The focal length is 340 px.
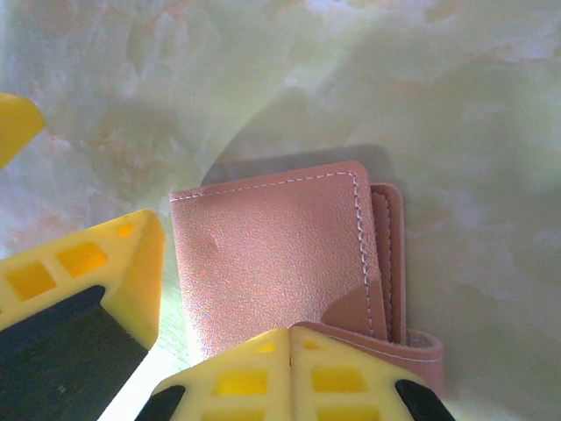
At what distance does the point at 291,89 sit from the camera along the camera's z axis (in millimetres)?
106

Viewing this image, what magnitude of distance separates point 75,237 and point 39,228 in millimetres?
141

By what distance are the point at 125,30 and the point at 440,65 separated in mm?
126

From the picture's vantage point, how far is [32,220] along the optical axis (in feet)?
0.671

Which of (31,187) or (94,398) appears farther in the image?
(31,187)

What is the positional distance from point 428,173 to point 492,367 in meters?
0.052

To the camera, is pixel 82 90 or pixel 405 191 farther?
pixel 82 90

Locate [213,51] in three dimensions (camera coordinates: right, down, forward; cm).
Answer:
(-2.4, -5.6, 11.9)

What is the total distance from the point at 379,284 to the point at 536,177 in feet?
0.144

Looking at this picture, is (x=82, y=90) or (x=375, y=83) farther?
(x=82, y=90)

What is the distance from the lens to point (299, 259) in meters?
0.098

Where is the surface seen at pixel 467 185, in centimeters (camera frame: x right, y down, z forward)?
(4.6, -0.6, 8.4)

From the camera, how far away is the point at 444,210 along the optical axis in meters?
0.088

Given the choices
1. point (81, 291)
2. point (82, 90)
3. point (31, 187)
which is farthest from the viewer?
point (31, 187)

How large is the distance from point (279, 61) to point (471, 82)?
5.5 cm

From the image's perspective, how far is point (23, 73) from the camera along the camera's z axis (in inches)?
7.41

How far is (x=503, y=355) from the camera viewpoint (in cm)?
8.5

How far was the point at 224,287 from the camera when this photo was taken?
11.1 centimetres

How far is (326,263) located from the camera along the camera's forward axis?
0.095 m

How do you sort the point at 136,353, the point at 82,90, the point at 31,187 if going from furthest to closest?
1. the point at 31,187
2. the point at 82,90
3. the point at 136,353

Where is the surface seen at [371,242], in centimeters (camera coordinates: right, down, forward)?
(2.3, 0.8, 9.0)

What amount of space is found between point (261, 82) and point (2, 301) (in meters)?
0.090

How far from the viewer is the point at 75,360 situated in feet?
0.262
